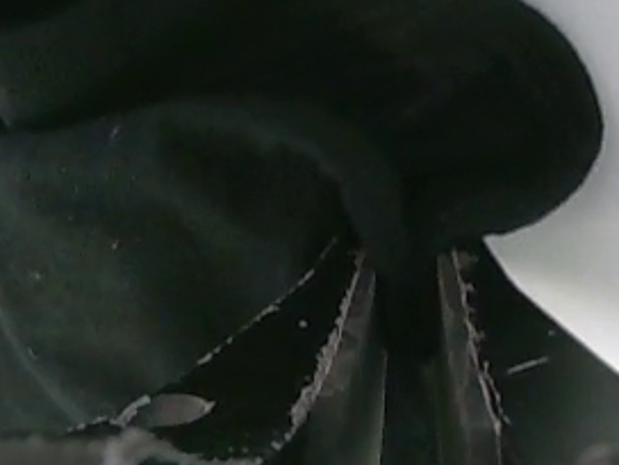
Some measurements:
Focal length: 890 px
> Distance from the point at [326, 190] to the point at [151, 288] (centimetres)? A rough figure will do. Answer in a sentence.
It's about 4 cm.
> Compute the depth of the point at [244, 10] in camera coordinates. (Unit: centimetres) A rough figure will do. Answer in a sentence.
Its depth is about 16 cm.
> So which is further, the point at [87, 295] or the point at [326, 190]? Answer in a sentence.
The point at [87, 295] is the more distant one.
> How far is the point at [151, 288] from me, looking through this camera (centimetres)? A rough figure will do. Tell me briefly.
Maybe 17 cm.
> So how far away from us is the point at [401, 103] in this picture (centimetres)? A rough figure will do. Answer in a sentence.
The depth is 15 cm.
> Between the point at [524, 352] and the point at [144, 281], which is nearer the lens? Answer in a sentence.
That would be the point at [524, 352].
